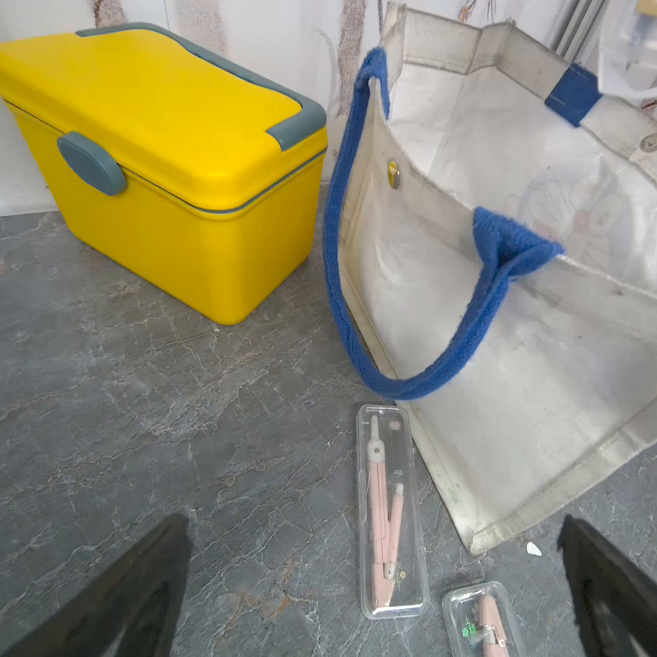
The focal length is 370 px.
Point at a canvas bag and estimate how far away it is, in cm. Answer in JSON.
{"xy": [569, 283], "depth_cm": 13.8}
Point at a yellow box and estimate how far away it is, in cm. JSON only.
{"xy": [178, 151], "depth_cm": 23.3}
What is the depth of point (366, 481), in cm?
28.8
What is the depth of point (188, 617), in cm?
21.9
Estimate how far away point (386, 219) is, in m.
0.19
